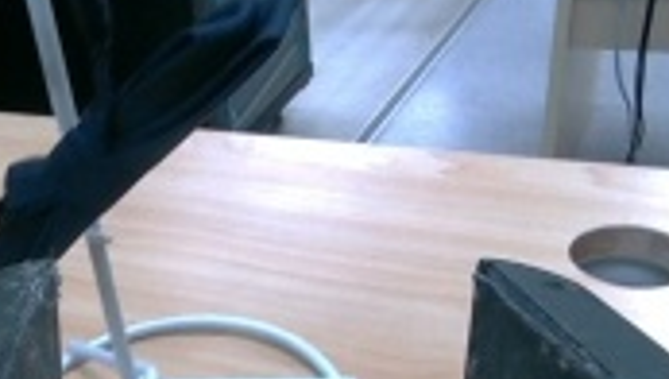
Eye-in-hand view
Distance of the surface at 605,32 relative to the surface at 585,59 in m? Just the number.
0.13
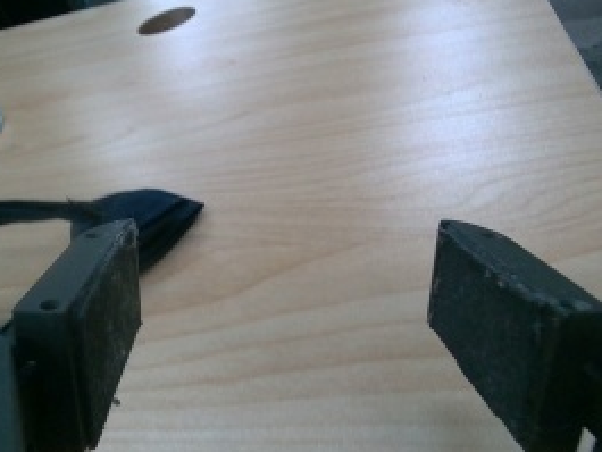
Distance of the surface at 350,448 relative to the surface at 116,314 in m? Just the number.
0.07
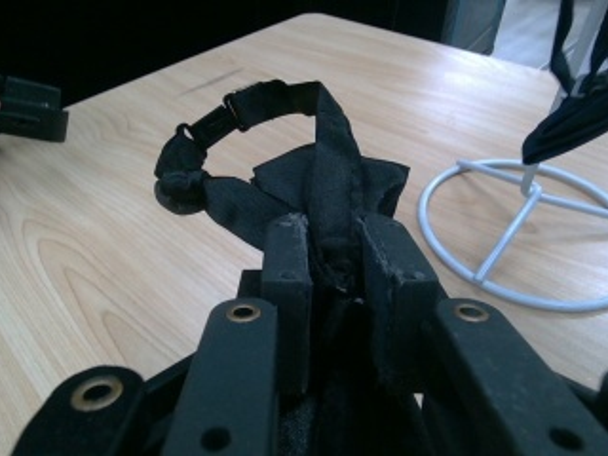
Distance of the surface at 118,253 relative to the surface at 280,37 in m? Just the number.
0.39
